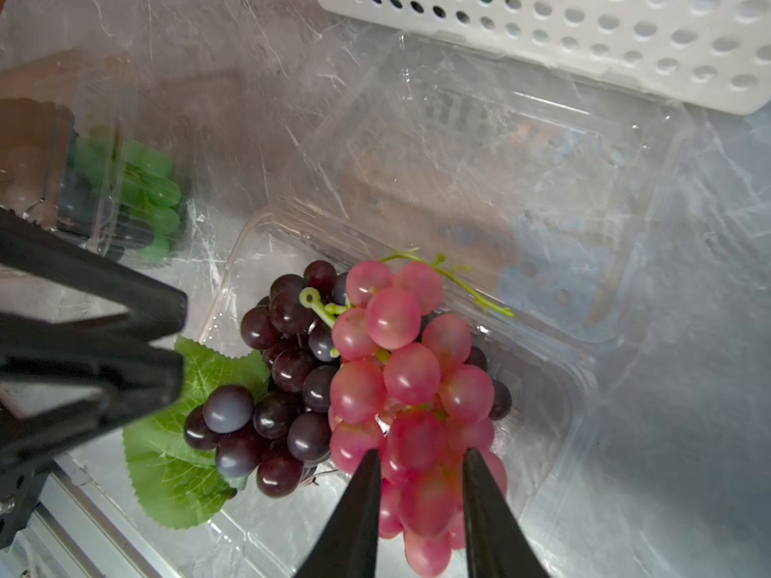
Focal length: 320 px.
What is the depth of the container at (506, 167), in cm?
19.4
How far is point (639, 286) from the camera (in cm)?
16.4
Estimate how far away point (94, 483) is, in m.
0.240
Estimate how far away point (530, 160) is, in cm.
18.6
